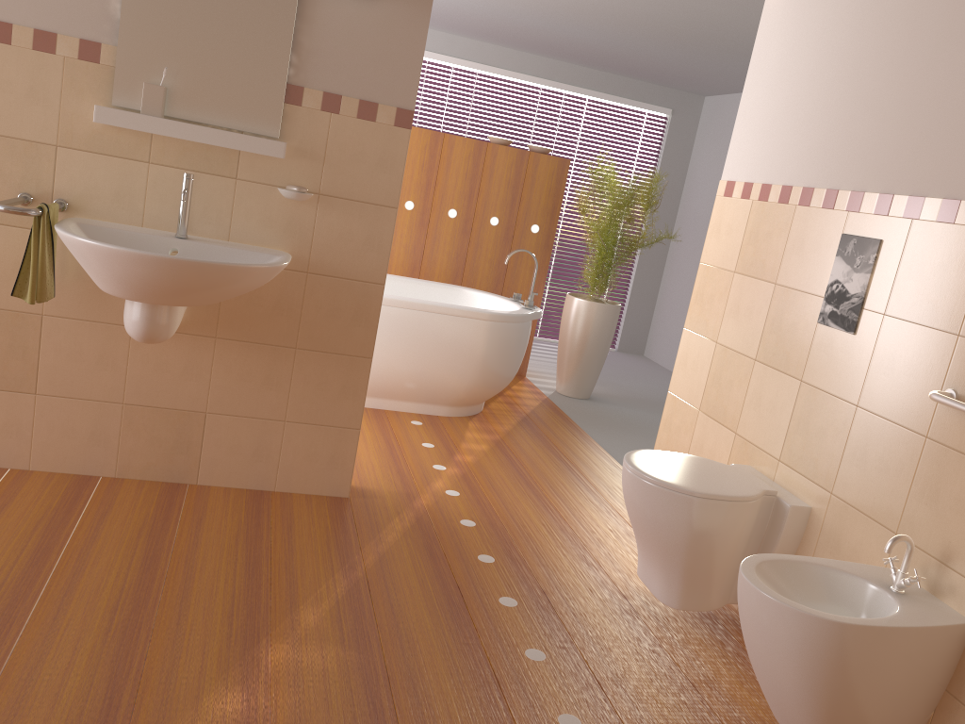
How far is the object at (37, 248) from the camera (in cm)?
248.1
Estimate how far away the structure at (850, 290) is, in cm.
246.8
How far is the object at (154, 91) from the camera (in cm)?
253.0
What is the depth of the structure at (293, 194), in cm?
272.9
